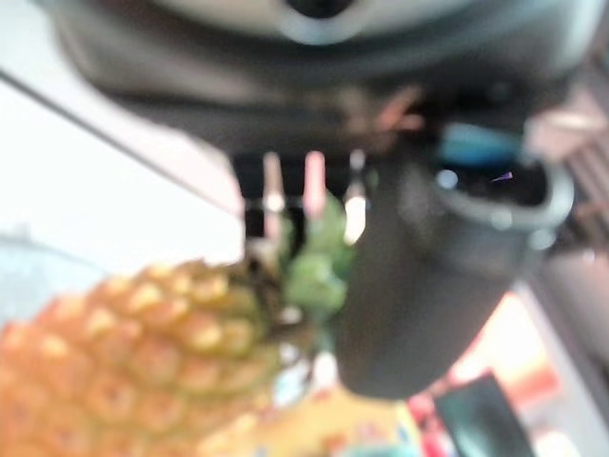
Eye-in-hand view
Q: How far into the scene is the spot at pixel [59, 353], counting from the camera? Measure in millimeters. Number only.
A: 79
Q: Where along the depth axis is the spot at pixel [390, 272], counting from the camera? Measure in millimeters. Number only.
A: 62
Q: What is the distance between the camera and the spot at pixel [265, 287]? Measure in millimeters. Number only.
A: 113
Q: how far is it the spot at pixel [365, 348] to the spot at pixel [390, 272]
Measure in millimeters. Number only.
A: 24
